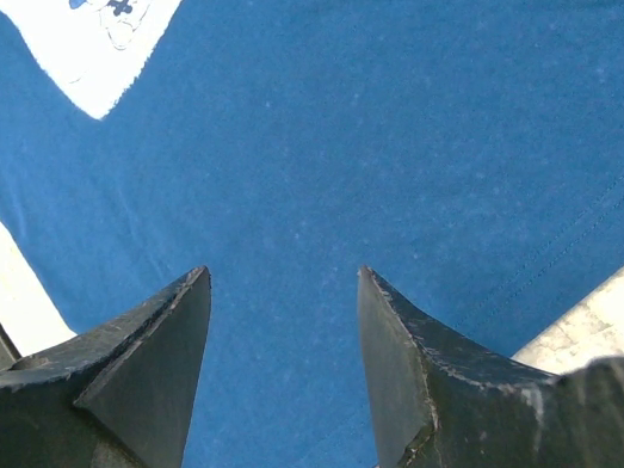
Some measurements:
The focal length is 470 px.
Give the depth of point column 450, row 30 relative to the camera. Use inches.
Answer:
8.6in
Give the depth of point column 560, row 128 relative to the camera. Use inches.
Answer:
8.0in
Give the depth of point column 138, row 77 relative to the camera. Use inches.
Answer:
11.6in
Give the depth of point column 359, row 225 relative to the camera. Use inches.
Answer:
9.4in
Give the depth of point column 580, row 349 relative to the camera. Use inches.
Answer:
8.0in
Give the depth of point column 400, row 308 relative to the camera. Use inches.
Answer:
4.3in
